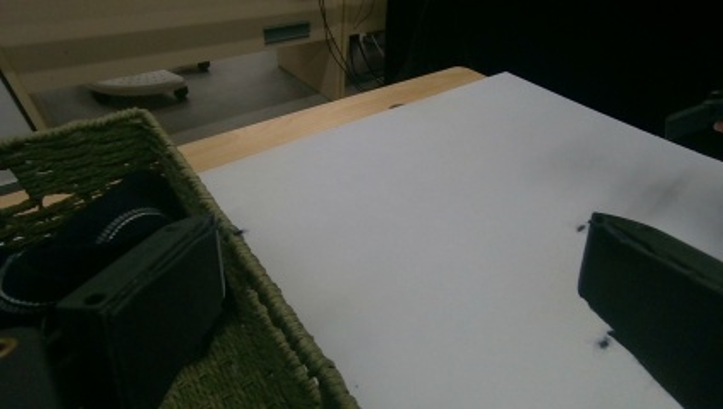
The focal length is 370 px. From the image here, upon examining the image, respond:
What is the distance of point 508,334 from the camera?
0.285 meters

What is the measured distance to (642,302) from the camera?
0.241 feet

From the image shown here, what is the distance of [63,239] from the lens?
0.214 m

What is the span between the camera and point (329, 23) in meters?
1.598

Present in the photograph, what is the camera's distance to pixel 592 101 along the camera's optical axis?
1.215m

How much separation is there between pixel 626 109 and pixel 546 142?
0.886m

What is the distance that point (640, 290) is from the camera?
74 millimetres

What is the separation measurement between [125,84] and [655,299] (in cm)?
199.9

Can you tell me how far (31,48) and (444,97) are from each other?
3.905ft

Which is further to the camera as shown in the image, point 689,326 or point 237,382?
point 237,382

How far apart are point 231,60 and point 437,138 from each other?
2.038 metres

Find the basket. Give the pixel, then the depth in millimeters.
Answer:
[265, 299], 163 millimeters

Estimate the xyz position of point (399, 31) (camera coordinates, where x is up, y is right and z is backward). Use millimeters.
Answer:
(738, 160, -1572)

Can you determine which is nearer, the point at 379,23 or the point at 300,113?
the point at 300,113

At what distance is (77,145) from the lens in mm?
250

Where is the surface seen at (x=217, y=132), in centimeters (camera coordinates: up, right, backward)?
(31.4, -62.8, -159.8)

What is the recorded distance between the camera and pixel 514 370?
264 millimetres

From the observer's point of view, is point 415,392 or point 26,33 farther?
point 26,33
